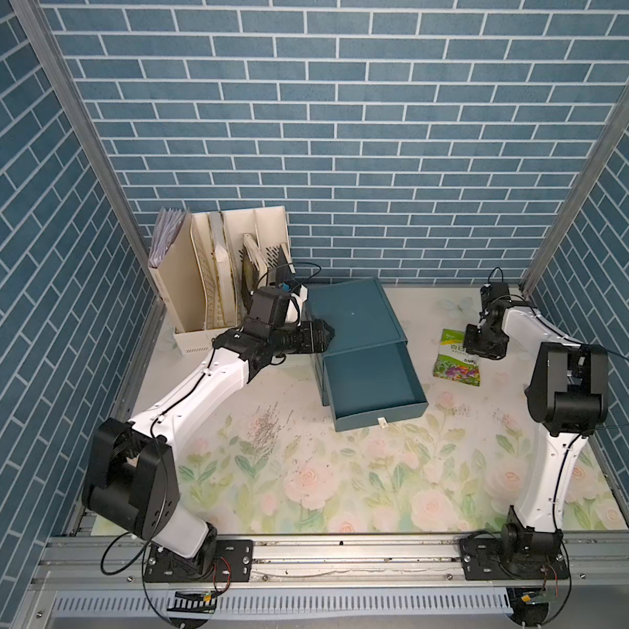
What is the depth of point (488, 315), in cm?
81.6
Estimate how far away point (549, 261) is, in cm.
116.6
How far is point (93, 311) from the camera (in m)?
0.928
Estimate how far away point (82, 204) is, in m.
0.890
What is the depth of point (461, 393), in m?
0.996
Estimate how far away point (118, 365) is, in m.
1.047
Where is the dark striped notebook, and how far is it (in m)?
(275, 255), 1.175 m
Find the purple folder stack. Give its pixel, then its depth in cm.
(170, 221), 95.8 cm
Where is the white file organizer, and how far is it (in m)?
(201, 275), 1.041 m
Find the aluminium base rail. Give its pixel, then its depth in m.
(295, 582), 0.738 m
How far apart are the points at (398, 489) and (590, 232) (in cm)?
79.9
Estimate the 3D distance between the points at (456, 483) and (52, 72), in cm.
120.8
